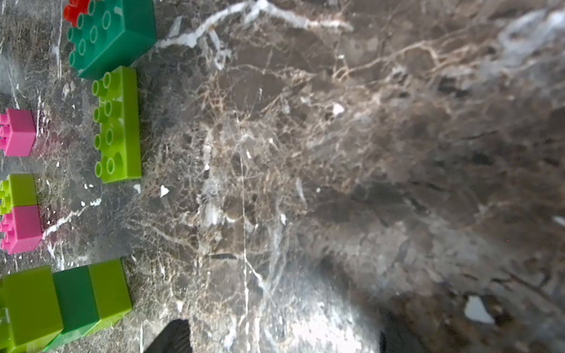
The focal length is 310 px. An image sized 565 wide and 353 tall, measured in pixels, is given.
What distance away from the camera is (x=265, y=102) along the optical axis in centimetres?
12.9

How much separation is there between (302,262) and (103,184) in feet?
0.549

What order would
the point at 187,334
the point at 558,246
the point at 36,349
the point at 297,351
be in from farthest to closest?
the point at 36,349 > the point at 297,351 > the point at 187,334 > the point at 558,246

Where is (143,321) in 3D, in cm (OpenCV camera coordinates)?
(-8.2, 7.8, 19.0)

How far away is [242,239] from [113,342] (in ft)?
0.464

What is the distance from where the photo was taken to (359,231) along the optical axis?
10.6 centimetres

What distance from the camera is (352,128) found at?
106mm

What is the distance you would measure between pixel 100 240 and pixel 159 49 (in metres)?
0.131

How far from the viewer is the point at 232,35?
0.140m

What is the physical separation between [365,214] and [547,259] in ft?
0.152

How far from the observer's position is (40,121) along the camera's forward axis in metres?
0.300

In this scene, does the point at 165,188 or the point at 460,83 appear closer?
the point at 460,83

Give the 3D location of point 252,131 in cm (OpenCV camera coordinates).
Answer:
(-1.3, -1.9, 13.4)

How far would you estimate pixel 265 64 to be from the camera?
0.421ft

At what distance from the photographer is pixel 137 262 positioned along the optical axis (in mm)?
194

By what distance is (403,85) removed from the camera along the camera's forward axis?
0.096 m

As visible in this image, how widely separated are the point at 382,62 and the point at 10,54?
0.454 meters

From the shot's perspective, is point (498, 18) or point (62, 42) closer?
point (498, 18)

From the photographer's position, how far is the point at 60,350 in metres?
0.271

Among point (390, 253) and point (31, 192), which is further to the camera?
point (31, 192)

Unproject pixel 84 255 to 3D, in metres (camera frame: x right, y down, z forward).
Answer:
(-0.150, 0.055, 0.241)

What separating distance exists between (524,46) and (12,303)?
0.715 feet

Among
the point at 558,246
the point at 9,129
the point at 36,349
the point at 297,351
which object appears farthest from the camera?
the point at 9,129
